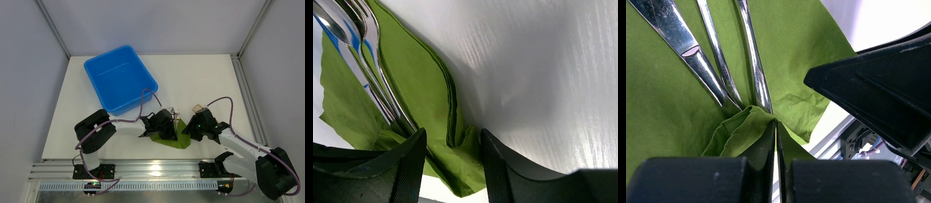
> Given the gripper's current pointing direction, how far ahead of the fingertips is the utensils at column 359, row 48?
55mm
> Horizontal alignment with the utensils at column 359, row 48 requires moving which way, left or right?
left
